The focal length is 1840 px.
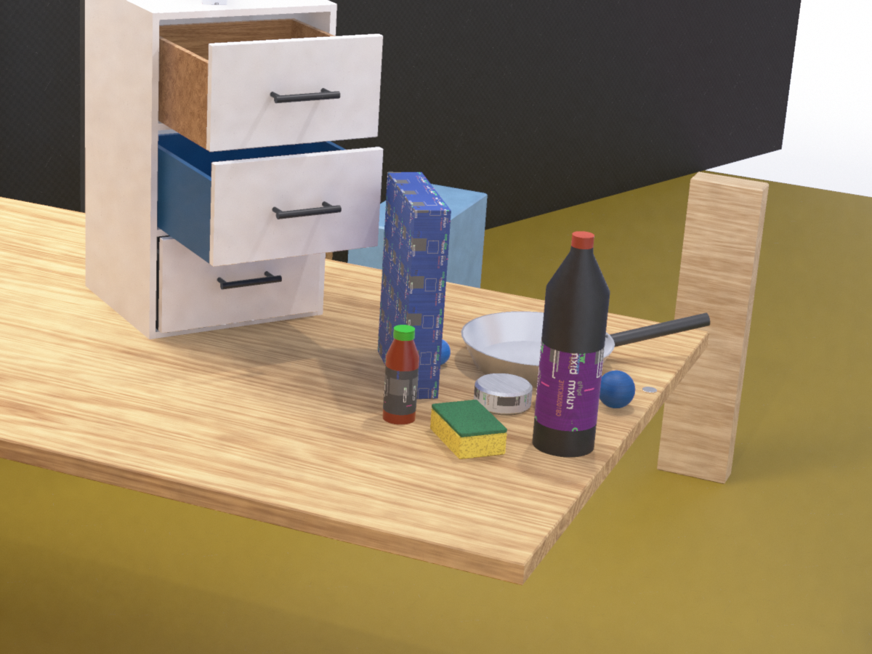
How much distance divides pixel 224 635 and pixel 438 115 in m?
2.682

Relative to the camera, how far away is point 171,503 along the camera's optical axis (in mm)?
4203

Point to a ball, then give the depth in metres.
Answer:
[616, 389], 2.709 metres

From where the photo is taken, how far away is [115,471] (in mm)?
2447

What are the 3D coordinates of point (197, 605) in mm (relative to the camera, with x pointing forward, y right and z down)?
(3770, -488, 570)

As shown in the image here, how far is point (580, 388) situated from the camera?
2530mm

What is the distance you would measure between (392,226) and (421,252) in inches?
5.70

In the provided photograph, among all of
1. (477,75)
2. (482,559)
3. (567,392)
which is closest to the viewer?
(482,559)

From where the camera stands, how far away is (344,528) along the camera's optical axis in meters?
2.339

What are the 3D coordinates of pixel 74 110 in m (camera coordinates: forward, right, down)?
(4.877, -0.956, -0.571)

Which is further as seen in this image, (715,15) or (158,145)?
(715,15)

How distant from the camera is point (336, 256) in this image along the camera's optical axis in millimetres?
5799

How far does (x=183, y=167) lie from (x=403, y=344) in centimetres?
43.8

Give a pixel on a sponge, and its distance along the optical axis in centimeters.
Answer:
(468,429), 253.6 centimeters

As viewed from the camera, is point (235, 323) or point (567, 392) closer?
point (567, 392)

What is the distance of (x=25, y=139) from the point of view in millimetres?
4785

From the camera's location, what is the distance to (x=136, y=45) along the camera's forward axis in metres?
2.773

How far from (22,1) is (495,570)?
286.3cm

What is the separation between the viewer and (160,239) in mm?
2833
